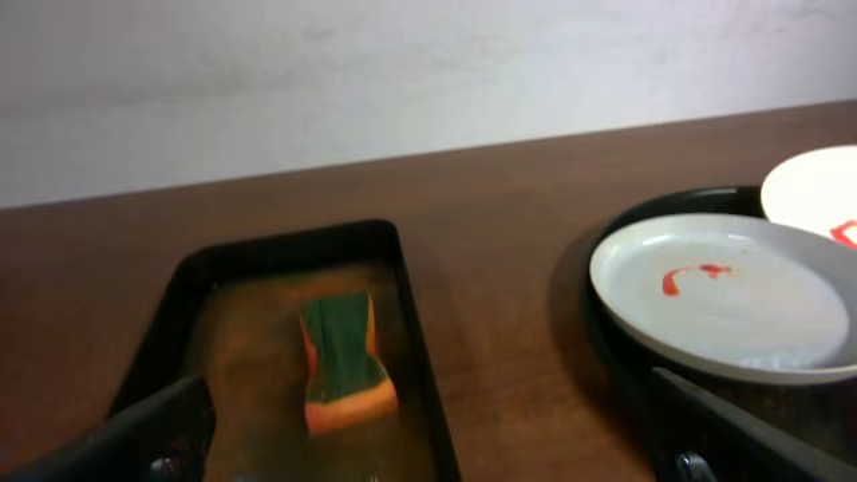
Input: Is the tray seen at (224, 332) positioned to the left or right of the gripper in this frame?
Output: From the hand's current position, the tray seen at (224, 332) is to the left.
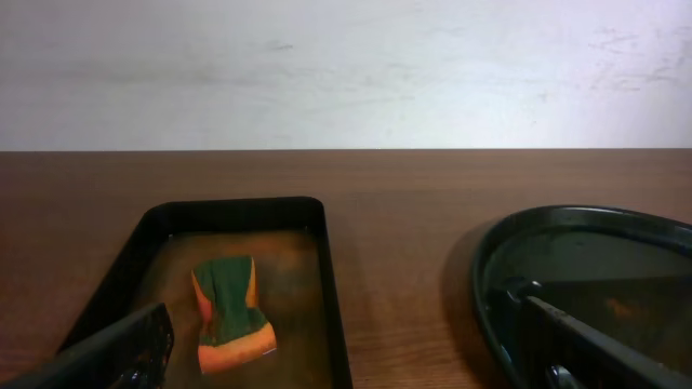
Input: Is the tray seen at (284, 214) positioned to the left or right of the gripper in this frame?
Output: From the hand's current position, the tray seen at (284, 214) is to the left.
